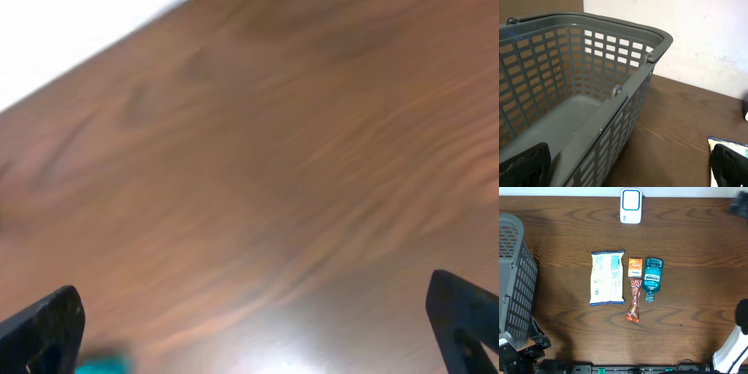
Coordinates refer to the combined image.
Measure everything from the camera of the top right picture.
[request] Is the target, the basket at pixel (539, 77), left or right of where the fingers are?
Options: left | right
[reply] left
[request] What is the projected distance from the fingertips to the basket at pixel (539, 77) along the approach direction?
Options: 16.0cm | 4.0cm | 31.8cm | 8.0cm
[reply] 31.8cm
